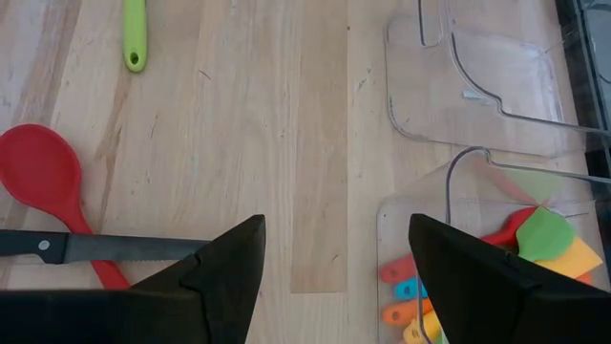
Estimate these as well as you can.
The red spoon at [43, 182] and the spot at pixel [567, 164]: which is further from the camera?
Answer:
The spot at pixel [567, 164].
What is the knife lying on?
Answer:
The knife is lying across the handle of the red spoon.
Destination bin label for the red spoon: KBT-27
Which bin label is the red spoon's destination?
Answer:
KBT-27
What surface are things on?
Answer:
They are on a light wooden surface made of joined strips.
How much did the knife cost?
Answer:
Can't tell from the photo.
